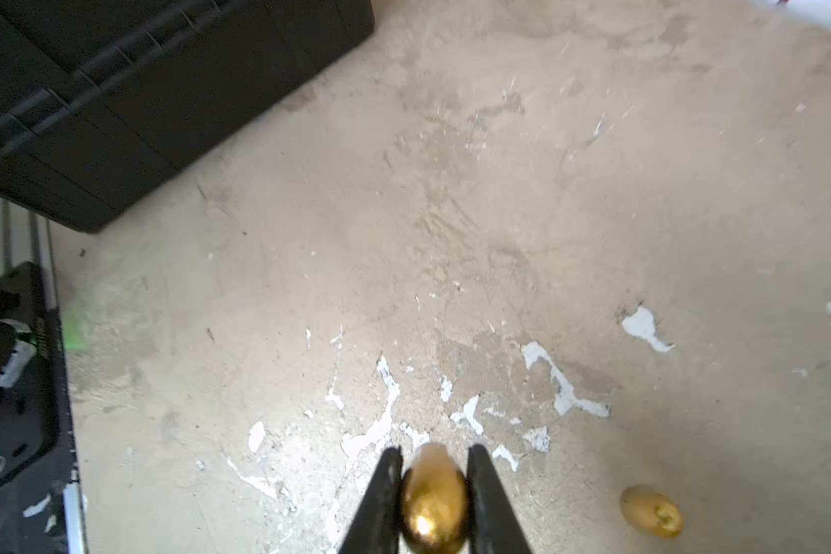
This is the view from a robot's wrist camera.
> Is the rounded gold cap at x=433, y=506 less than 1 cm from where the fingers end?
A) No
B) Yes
A)
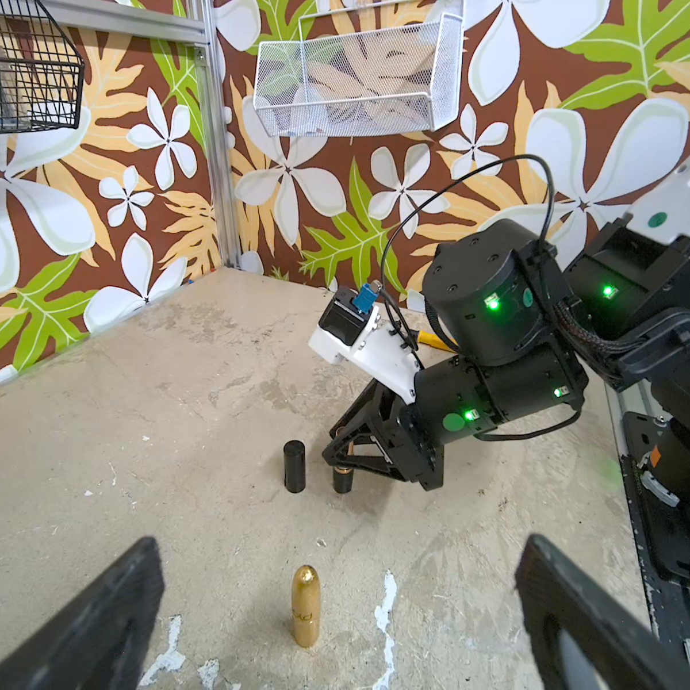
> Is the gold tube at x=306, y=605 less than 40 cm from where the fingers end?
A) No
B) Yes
B)
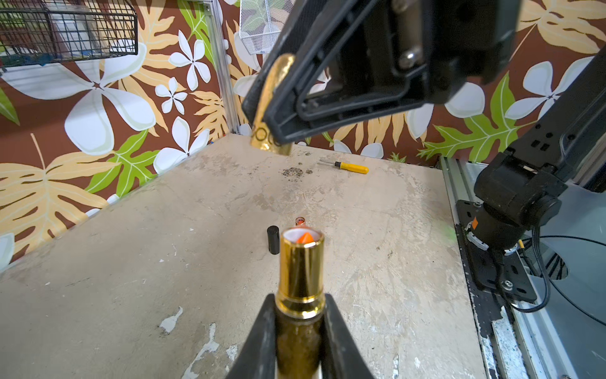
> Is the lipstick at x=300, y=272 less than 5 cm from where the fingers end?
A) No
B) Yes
B)
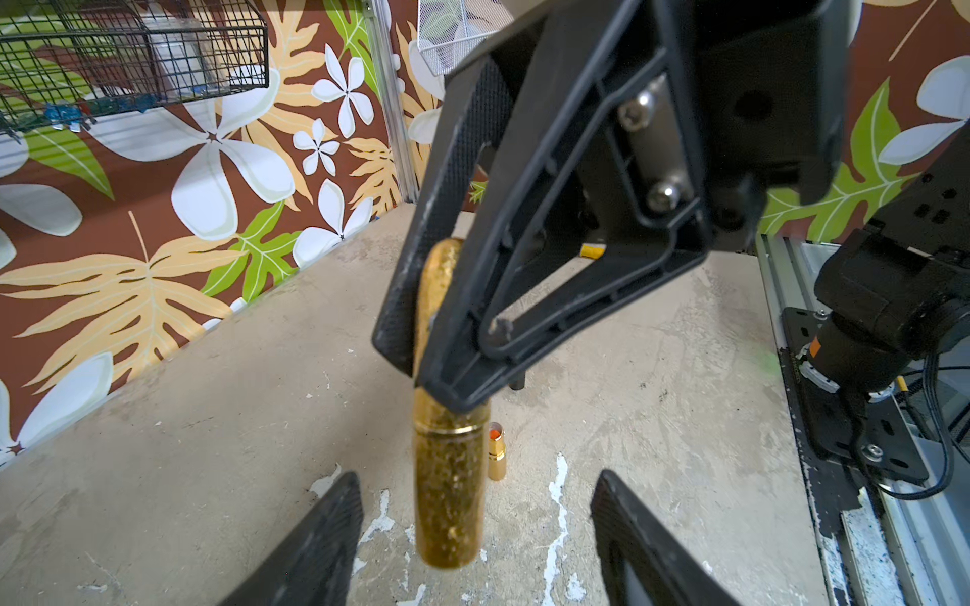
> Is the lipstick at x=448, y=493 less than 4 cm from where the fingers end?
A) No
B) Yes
B)
